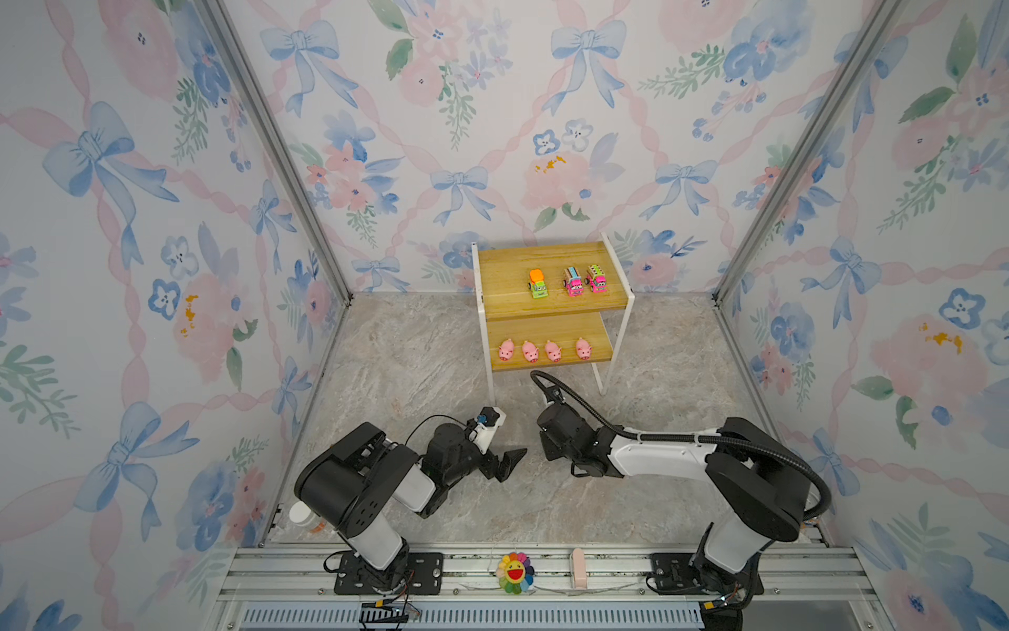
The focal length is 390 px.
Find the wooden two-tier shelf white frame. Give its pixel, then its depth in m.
(555, 304), 0.753 m
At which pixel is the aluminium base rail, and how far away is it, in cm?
(617, 597), 73.7 cm
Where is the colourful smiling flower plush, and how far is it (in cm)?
(515, 571), 75.2 cm
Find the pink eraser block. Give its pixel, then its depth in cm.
(580, 577), 72.7 cm
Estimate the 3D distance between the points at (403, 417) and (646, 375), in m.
0.638
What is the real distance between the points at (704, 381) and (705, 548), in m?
0.492
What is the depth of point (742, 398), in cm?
100.5
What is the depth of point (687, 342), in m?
1.116
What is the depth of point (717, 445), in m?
0.502
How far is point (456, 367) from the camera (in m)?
1.062
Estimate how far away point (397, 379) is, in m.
1.039
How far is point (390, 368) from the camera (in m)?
1.064
